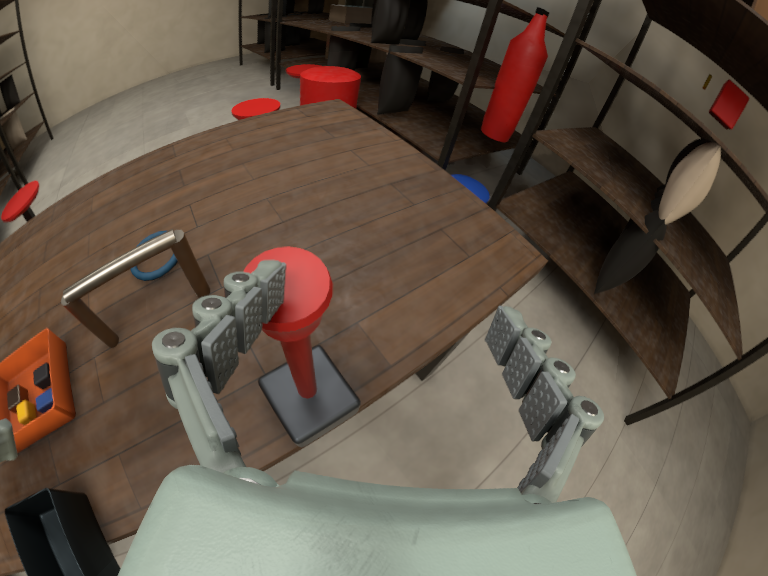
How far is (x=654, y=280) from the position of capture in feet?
4.779

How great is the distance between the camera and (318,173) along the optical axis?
69.6 cm

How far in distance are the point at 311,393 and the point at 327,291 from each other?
0.204 metres

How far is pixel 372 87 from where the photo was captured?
229.5 cm

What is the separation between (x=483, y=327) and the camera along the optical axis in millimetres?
1456

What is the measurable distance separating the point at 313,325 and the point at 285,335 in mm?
18

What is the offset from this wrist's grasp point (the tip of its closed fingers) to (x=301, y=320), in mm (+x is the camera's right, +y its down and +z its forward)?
(-46, 7, 2)

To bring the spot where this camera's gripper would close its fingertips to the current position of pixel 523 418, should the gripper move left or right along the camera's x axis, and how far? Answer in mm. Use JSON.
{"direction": "right", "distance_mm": 52}

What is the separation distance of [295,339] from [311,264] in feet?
0.151

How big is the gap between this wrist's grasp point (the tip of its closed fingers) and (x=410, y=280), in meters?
0.404

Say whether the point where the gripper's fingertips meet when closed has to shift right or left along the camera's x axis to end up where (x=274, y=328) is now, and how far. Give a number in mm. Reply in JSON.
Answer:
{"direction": "left", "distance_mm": 61}

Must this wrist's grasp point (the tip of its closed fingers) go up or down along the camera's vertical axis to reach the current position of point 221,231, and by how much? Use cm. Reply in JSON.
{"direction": "up", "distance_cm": 12.4}

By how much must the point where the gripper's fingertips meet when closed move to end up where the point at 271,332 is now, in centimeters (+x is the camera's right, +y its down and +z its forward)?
(-6.9, 1.7, 1.8)

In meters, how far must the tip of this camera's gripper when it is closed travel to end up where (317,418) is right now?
0.249

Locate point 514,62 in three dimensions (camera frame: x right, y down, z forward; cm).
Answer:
(67.5, -116.6, 116.1)

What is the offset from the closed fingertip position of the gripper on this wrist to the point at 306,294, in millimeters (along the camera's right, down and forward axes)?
(-45, -6, 9)

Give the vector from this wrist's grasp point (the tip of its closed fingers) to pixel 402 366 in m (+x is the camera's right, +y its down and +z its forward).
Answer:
(0.025, 0.111, 0.304)

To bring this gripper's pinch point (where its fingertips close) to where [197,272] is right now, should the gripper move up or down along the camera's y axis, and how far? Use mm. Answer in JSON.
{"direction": "up", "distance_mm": 34}

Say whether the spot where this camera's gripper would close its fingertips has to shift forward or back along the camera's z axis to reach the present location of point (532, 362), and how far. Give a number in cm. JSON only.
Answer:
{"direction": "back", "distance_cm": 3.9}

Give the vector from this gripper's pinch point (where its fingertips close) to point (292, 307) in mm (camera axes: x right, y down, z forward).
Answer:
(-51, 1, 4)
